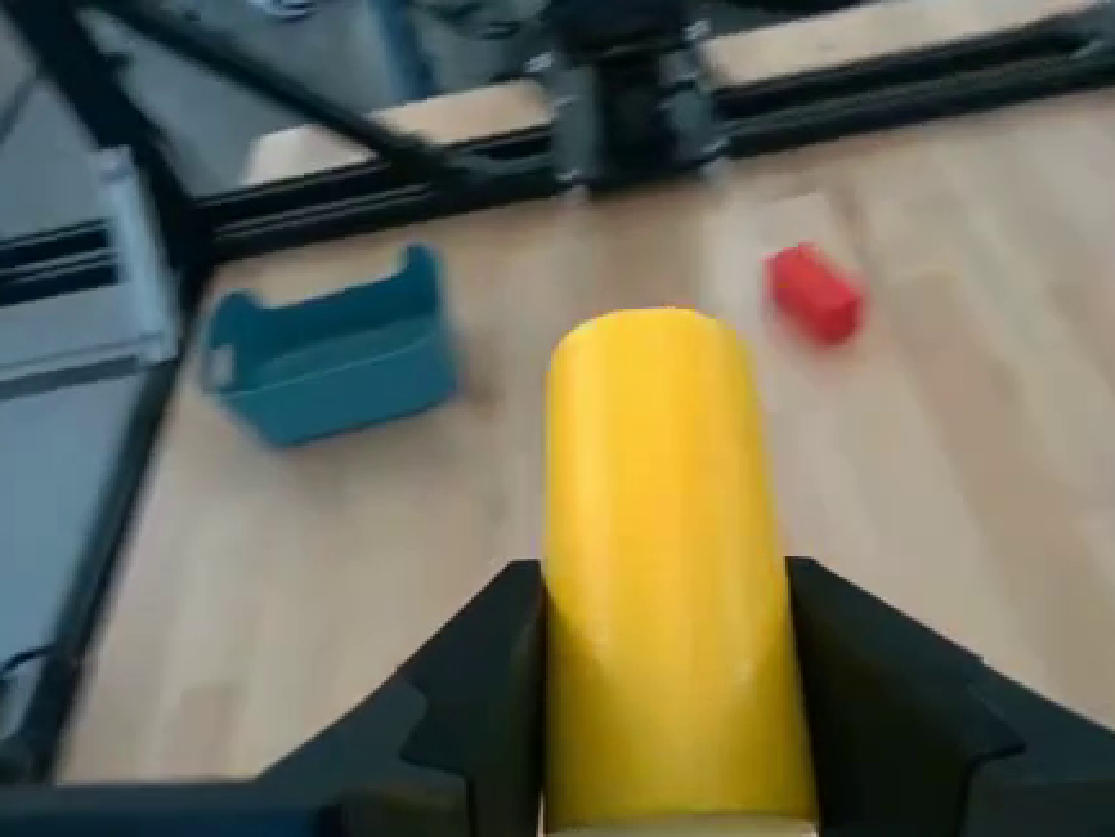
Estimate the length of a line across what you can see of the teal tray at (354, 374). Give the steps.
Real size ~ 15.1 cm
Edge pixels: (203, 384), (443, 322)
Size in the image = sqrt((443 - 203)**2 + (384 - 322)**2) = 248 px
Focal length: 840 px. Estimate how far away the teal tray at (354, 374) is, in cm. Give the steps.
Distance = focal length * real size / size in the image = 840 * 15.1 / 248 = 51.1 cm
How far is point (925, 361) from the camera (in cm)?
47.7
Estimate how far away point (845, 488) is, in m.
0.434
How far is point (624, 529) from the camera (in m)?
0.094
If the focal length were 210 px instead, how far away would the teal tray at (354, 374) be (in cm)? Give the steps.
Distance = focal length * real size / size in the image = 210 * 15.1 / 248 = 12.8 cm
